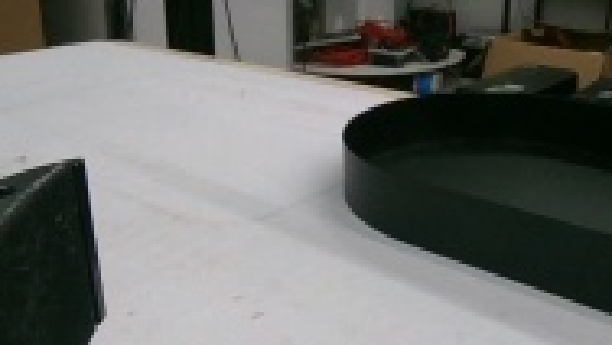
**Question:** camera to point <294, 327> longer than camera to point <187, 222>? (yes/no)
**Answer:** no

**Question:** Tell me if point <216, 310> is nearer to the camera than 180mm. (yes/no)
**Answer:** no

**Question:** So how much further back is point <405, 79> than point <431, 314>, then?
**Answer:** 2883mm

**Question:** What's the length of the vector from point <405, 79> to point <392, 17>?
**Answer:** 413mm

**Question:** Compared with point <392, 17>, is point <122, 66> farther from the camera? (yes/no)
**Answer:** no

**Question:** Give me the direct distance from point <122, 66> to point <294, 327>.
**Answer:** 465mm

